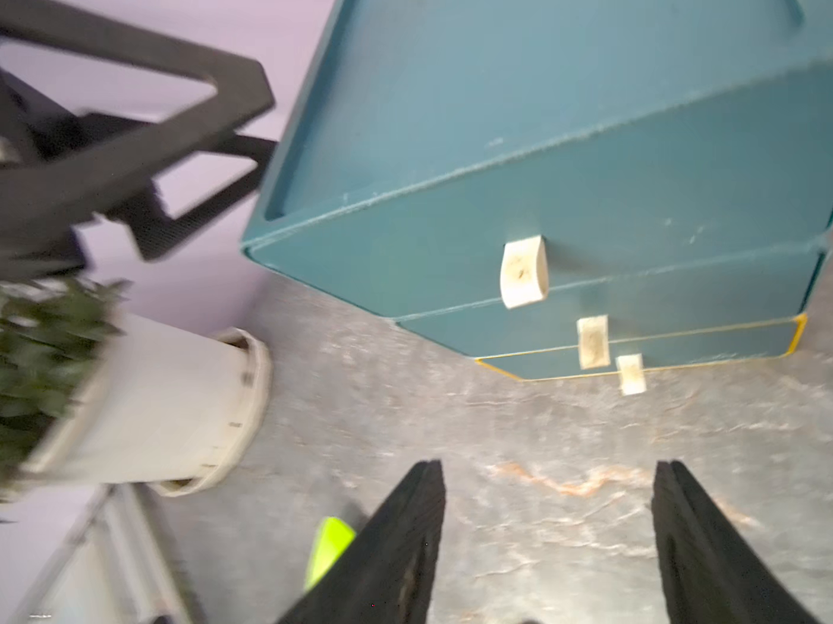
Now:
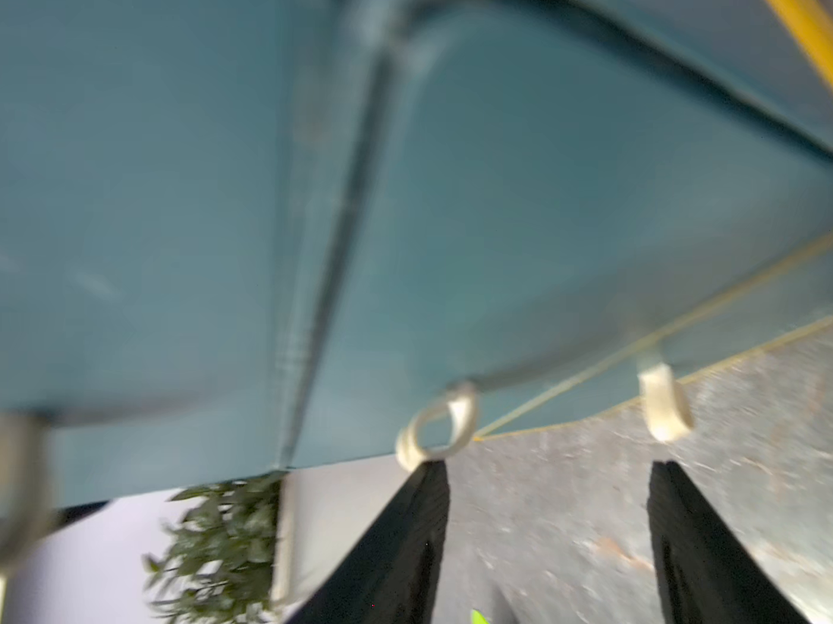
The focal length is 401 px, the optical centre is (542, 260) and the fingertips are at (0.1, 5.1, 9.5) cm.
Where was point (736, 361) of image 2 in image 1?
[654, 370]
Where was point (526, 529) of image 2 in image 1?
[417, 454]
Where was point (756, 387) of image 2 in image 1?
[659, 387]
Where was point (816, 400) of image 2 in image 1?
[690, 400]
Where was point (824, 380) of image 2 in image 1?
[697, 391]
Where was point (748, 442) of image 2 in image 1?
[645, 414]
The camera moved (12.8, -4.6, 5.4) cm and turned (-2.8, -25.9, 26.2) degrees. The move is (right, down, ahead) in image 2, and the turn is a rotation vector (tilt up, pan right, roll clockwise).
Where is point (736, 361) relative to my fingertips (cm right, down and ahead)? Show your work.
Same point in image 1: (654, 370)
Lens distortion: small
Without the rotation = (654, 370) rotated by (2.8, 25.9, -26.2) degrees = (937, 252)
Disparity in x = 937 - 736 = 201 px
Pixels from centre = 937 - 542 = 395 px
Depth = (focal length * move right - pixels from centre * move ahead) / disparity = (401 * 12.8 - 395 * 5.4) / 201 = (5132.8 - 2133) / 201 = 2999.8 / 201 = 14.9 cm
Right of the camera ~ 7.2 cm
Down from the camera ~ 3.5 cm
Offset = (right, down, depth) - fingertips = (7.2, 3.5, 14.9) - (0.1, 5.1, 9.5) = (7.1, -1.6, 5.4) cm
Between the fingers? no
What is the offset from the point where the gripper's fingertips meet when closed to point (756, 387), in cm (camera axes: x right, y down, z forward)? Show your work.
Same point in image 1: (659, 387)
Lens distortion: small
Without the rotation = (659, 387) rotated by (2.8, 25.9, -26.2) degrees = (957, 269)
Disparity in x = 957 - 756 = 201 px
Pixels from centre = 957 - 542 = 415 px
Depth = (focal length * move right - pixels from centre * move ahead) / disparity = (401 * 12.8 - 415 * 5.4) / 201 = (5132.8 - 2241) / 201 = 2891.8 / 201 = 14.4 cm
Right of the camera ~ 7.7 cm
Down from the camera ~ 4.3 cm
Offset = (right, down, depth) - fingertips = (7.7, 4.3, 14.4) - (0.1, 5.1, 9.5) = (7.6, -0.8, 4.9) cm
Between the fingers? no
